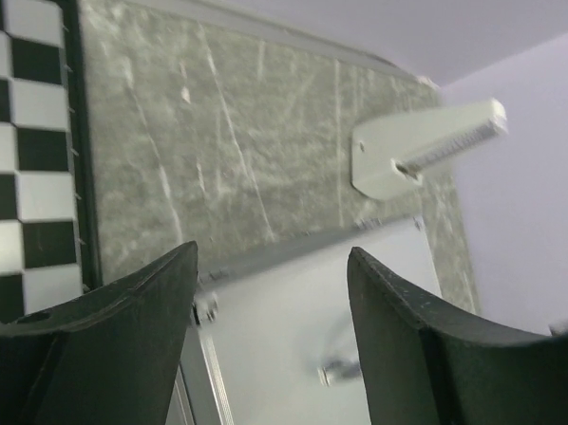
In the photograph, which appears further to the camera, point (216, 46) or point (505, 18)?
point (505, 18)

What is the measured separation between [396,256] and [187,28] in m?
0.326

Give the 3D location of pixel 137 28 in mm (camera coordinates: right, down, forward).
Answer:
(-146, -183, 366)

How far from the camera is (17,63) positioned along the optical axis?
0.906 ft

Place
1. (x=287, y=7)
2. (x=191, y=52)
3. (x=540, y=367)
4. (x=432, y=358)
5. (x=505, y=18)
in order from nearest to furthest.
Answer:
(x=540, y=367) < (x=432, y=358) < (x=191, y=52) < (x=287, y=7) < (x=505, y=18)

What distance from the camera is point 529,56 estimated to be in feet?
2.266

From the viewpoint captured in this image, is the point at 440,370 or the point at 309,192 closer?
the point at 440,370

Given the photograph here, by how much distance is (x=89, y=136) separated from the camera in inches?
12.00

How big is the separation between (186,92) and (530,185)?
0.667 metres

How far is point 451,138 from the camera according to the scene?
462mm

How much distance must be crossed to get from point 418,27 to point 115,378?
24.78 inches

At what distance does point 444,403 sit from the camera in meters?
0.062

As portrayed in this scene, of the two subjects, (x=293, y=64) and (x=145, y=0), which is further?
(x=293, y=64)

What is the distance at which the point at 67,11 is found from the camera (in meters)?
0.307

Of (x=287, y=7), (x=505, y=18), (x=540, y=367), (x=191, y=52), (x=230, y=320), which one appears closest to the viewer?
(x=540, y=367)

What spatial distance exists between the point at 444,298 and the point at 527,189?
273 millimetres

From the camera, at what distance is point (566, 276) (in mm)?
681

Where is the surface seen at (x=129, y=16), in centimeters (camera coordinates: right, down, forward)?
(-15.2, -19.4, 36.3)

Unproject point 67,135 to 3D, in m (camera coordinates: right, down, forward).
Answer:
(-0.170, -0.061, 0.291)

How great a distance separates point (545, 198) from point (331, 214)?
0.470m

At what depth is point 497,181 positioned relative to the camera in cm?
75.3

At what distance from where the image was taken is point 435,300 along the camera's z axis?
0.091 metres

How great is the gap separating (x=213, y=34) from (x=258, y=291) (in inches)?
13.18
